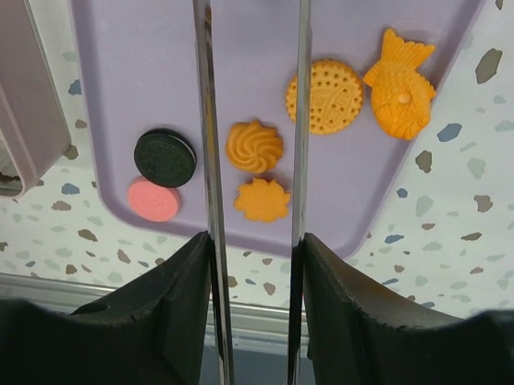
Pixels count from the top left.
[request] If the gripper's shell got scuffed by the cookies at (325, 96), which side, right or left in the camera's view, would the scuff most likely be on?
[reply] Right
[request] From the camera's view, to sweep the cookies at (325, 96) away from the gripper, do you sweep to the right?
[reply] Yes
